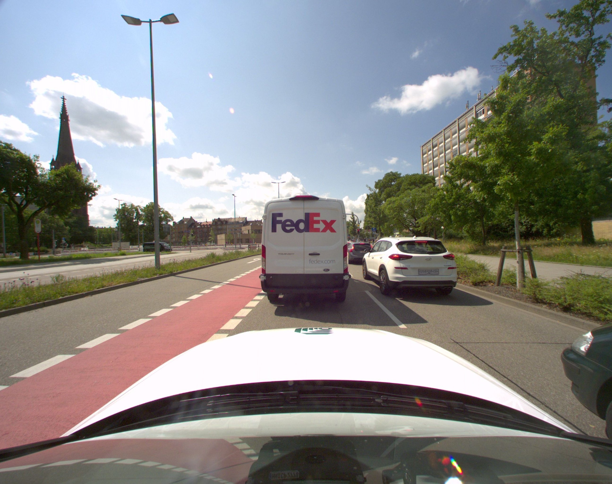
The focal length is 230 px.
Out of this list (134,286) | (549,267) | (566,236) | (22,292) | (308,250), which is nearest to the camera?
(308,250)

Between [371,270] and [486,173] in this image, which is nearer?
[486,173]

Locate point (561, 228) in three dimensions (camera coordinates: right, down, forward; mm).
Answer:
(24673, -1165, 22507)

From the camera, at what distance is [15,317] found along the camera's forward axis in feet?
15.6

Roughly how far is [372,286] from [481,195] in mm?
4151

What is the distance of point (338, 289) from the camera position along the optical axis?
4.98 metres

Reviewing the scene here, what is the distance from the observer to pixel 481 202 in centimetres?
671

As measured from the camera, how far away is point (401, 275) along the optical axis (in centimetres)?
589

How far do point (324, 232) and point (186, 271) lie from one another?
9376 millimetres

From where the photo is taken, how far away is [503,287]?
6.38 m

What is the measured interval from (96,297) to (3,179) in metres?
26.0

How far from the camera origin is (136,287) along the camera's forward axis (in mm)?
7883

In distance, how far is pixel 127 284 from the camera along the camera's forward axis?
797 centimetres

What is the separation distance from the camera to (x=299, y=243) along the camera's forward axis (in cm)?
509

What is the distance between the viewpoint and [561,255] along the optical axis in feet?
36.4

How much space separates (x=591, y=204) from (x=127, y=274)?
2317 cm

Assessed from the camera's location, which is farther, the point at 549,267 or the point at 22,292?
the point at 549,267

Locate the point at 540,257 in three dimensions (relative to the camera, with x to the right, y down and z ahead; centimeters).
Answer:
(1178, 88, 1175)

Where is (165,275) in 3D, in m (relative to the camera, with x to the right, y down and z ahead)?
(-6.32, 1.49, 9.99)

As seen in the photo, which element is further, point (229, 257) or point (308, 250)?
point (229, 257)

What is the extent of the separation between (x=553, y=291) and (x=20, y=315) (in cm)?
1118

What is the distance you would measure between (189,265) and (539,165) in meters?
14.1

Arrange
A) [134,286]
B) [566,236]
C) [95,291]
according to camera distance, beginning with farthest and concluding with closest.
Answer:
[566,236]
[134,286]
[95,291]
